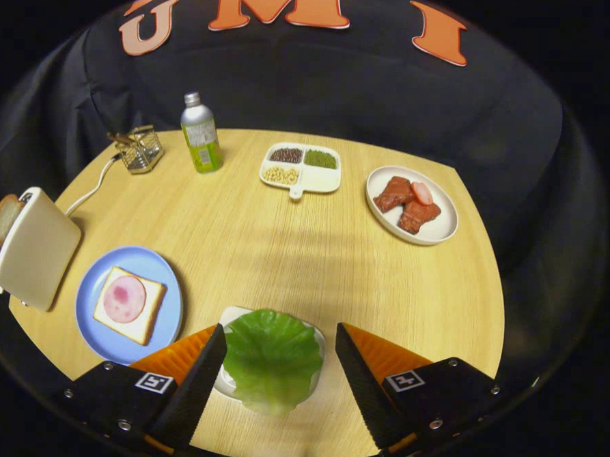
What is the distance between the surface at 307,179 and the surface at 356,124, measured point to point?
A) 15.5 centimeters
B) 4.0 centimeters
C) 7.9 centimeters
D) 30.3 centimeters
D)
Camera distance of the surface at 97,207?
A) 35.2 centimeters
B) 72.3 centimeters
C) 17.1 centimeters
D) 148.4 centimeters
A)
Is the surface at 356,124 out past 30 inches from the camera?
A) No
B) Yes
A)
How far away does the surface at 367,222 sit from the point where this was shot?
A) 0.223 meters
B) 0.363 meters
B)
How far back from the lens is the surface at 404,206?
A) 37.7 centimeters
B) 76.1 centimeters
A)
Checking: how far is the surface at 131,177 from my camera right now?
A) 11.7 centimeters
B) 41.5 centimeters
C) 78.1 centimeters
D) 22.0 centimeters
B)
